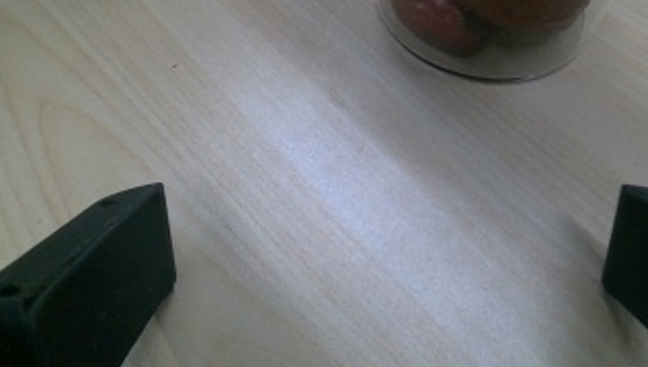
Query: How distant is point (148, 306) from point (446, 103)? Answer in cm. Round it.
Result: That's roughly 8 centimeters.
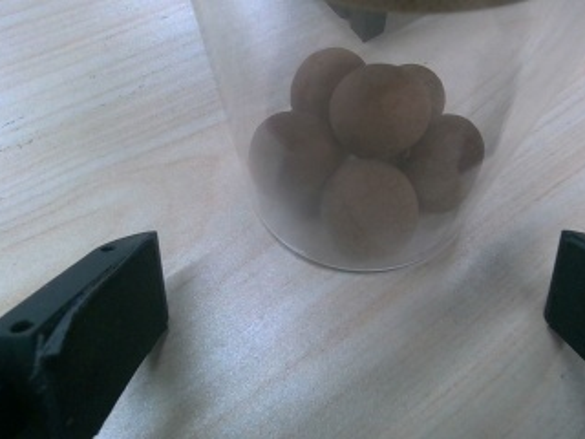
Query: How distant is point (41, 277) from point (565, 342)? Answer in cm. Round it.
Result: That's roughly 13 centimeters.
